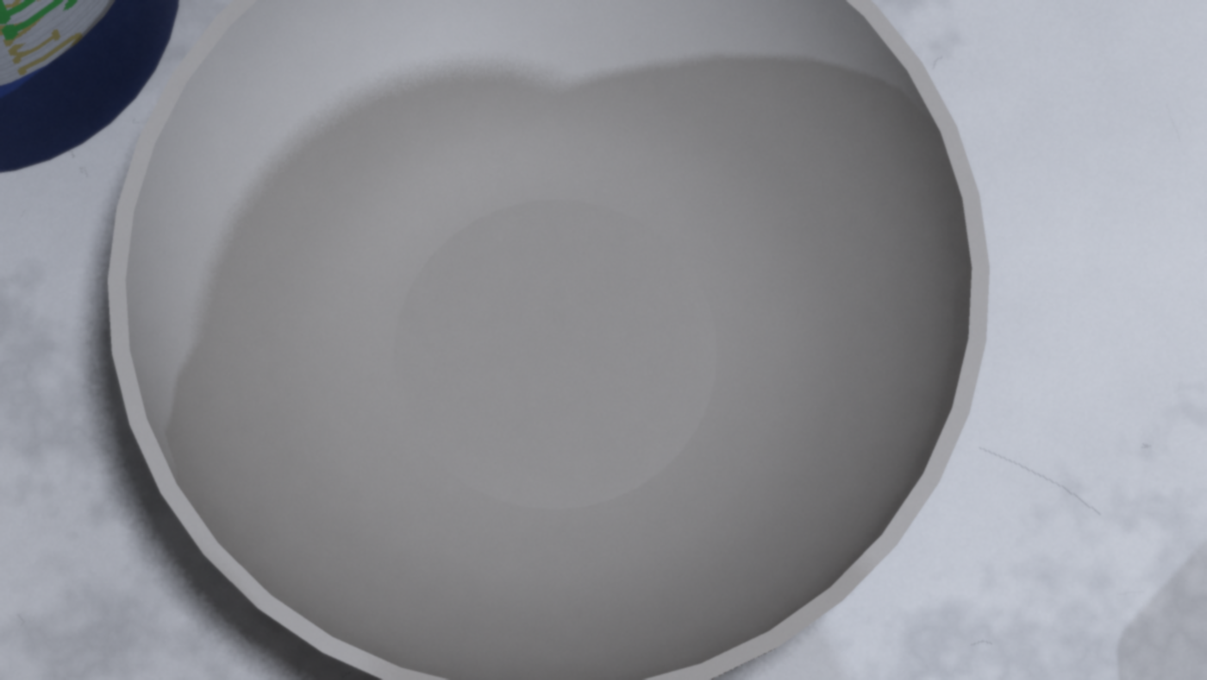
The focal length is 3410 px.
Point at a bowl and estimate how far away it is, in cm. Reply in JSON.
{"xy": [548, 322], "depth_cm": 61.9}
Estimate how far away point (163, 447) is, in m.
0.57
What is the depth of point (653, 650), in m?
0.58
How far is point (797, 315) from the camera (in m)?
0.61
